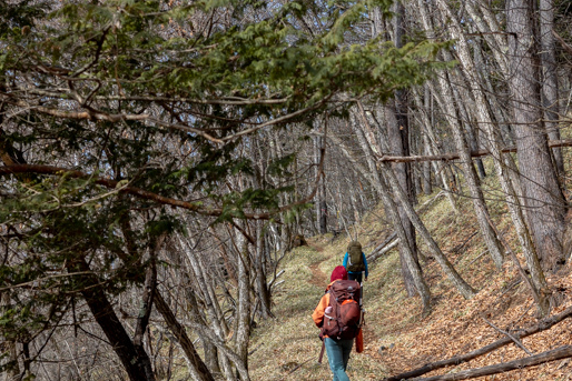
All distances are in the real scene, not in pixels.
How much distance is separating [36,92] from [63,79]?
0.33 metres

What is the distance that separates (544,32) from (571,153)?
9182 millimetres

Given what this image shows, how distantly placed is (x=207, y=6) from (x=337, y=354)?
610cm

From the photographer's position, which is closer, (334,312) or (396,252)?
(334,312)

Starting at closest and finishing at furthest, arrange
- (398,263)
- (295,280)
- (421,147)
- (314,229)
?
(398,263), (295,280), (421,147), (314,229)

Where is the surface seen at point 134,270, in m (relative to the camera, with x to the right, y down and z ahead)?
(-1.36, 0.72, 5.85)

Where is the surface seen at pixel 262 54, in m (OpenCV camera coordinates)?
(-0.15, -0.86, 4.14)

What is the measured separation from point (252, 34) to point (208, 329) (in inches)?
274

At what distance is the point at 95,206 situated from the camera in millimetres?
4615

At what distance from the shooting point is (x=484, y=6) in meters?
10.6

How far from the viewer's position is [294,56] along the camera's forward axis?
13.1ft

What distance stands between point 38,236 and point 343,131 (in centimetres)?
1806

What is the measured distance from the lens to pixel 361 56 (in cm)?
406

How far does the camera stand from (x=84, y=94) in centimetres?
484

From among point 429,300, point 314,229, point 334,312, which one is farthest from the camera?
point 314,229

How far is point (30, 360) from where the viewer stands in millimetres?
5620

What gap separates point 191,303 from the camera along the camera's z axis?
10488 mm

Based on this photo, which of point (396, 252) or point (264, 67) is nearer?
point (264, 67)

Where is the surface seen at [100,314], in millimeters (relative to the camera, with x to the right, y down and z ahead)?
(-1829, 1228, 6425)

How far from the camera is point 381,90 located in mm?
4403

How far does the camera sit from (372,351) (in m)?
13.3

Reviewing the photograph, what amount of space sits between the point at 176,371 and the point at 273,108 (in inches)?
639

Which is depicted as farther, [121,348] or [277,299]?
[277,299]
